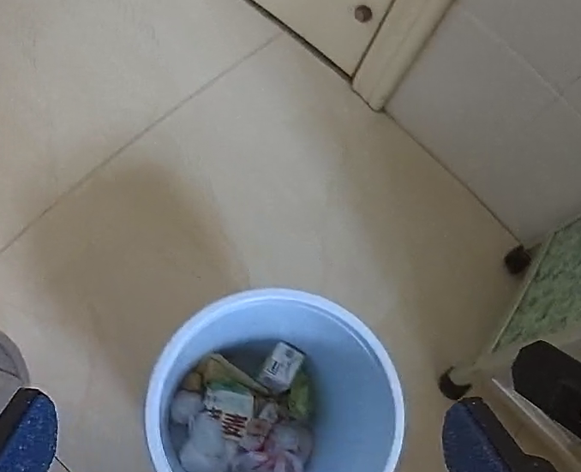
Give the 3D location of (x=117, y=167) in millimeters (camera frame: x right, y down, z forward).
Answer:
(-270, -108, 797)

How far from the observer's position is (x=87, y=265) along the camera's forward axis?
74.2 cm

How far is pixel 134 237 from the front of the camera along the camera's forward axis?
77.1 cm

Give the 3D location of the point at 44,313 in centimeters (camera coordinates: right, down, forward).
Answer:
(-35.3, 11.3, 70.5)

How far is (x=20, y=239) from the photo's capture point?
726 millimetres

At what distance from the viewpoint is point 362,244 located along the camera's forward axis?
85.8cm

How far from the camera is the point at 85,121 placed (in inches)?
31.84

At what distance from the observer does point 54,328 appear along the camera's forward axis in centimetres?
70.2

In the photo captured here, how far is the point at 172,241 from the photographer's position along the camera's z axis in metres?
0.78

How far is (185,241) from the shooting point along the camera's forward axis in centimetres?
79.0

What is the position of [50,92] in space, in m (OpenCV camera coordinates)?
(-0.403, -0.245, 0.809)

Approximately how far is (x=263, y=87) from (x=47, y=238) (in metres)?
0.45

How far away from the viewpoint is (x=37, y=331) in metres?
0.69
